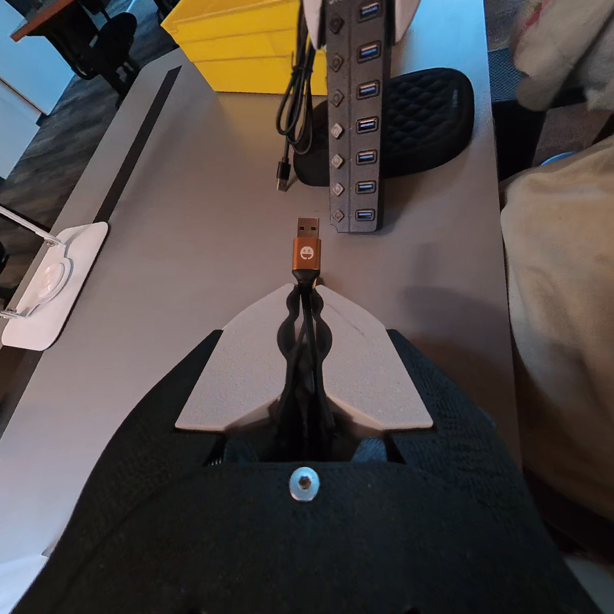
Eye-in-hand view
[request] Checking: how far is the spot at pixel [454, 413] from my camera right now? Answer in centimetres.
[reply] roughly 6.6 centimetres
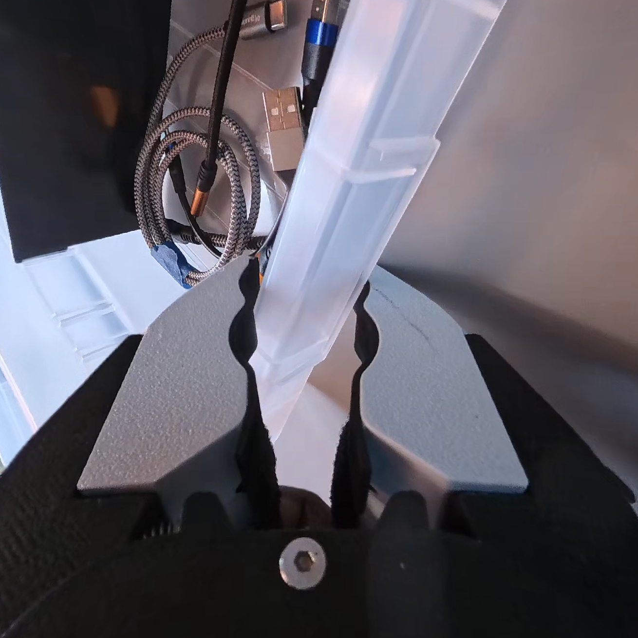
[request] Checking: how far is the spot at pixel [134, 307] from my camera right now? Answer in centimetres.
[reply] roughly 20.8 centimetres
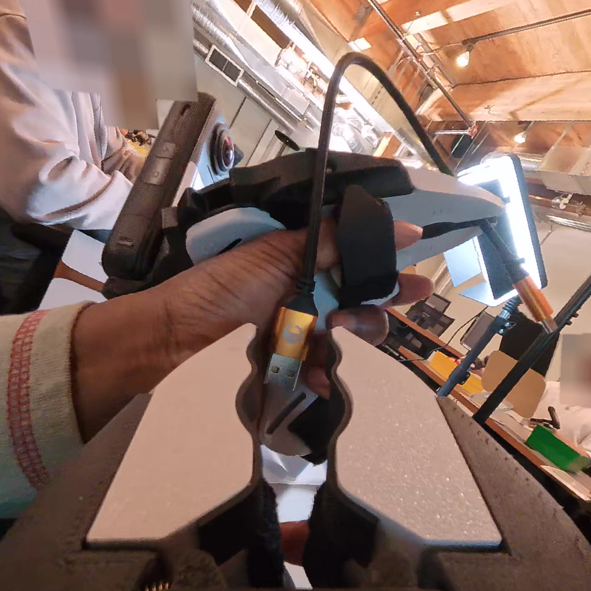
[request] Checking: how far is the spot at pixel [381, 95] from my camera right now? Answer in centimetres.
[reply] roughly 498.4 centimetres
